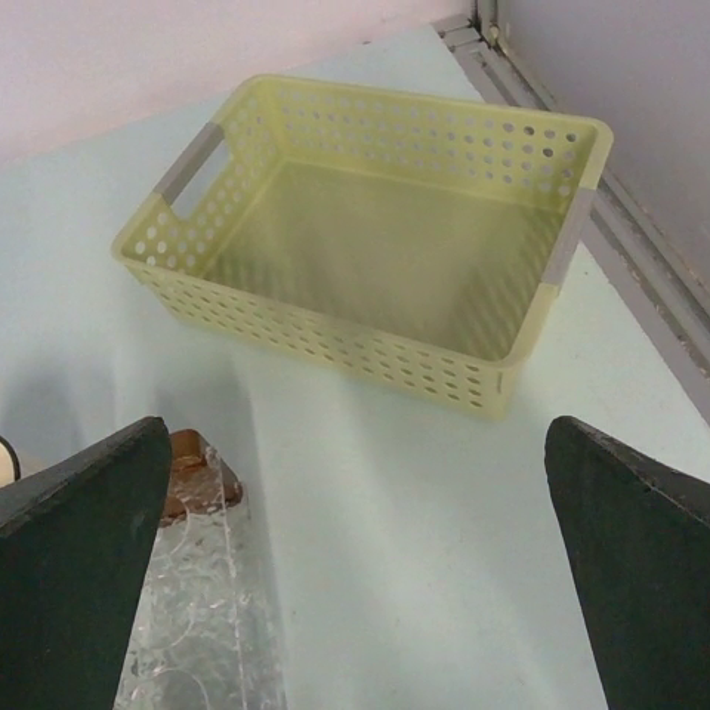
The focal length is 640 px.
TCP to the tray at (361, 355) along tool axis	0.170m
